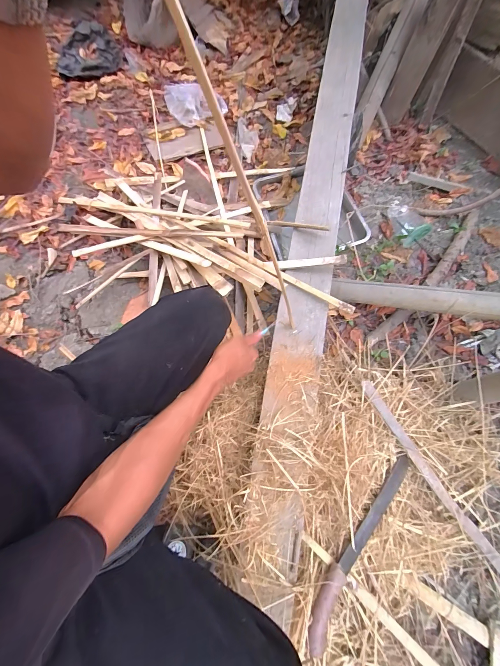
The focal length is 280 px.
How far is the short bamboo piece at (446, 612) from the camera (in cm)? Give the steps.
Edges: (401, 577), (489, 639)
Real span ≈ 22.1 cm
Apparent span = √((489 − 401)² + (639 − 577)²) = 108 px
Depth = focal length × real span ÷ apparent span = 280 × 22.1 ÷ 108 = 57.3 cm
